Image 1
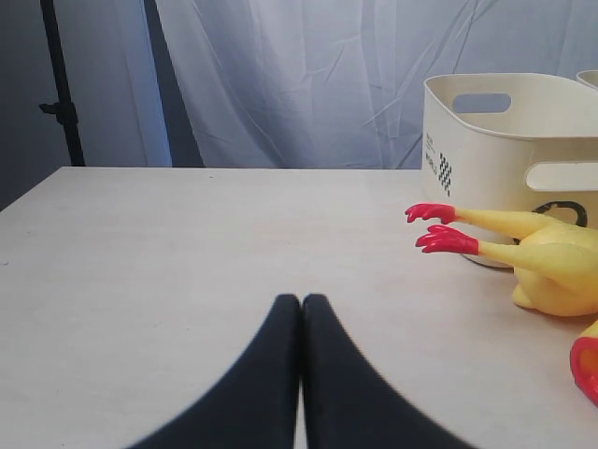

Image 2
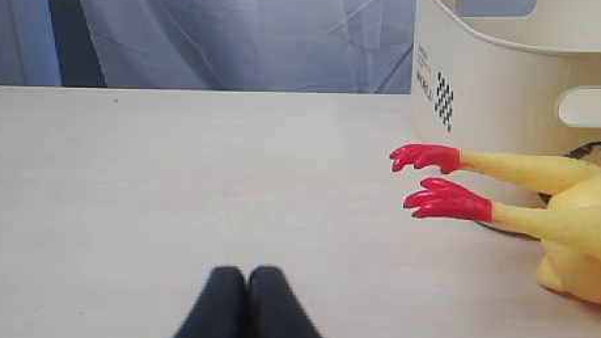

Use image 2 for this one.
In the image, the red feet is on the right.
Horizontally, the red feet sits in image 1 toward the right.
